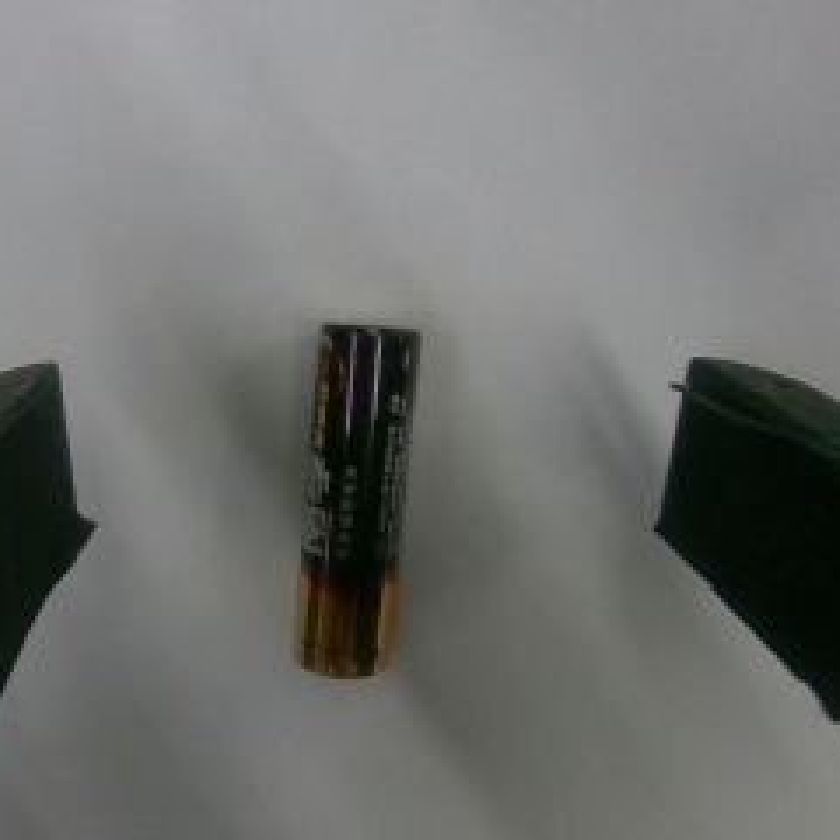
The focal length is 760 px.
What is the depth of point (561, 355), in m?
0.111
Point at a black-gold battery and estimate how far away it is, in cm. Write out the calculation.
Pixel: (369, 355)
Endpoints: (338, 675), (371, 327)
Span in pixels = √((371 - 338)² + (675 - 327)²) = 350 px
Actual span ≈ 4.9 cm
Depth = focal length × actual span / span in pixels = 760 × 4.9 / 350 = 10.6 cm
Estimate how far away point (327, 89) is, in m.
0.109
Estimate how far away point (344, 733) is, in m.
0.120
